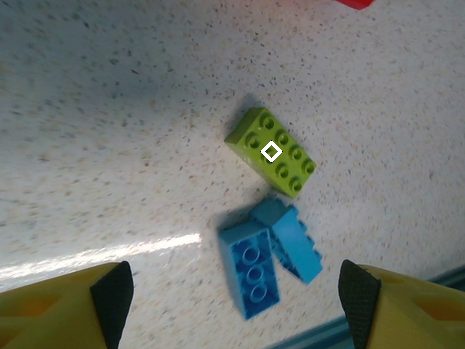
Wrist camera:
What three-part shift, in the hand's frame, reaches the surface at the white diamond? Right by 0.022 metres, up by 0.001 metres, forward by 0.106 metres.
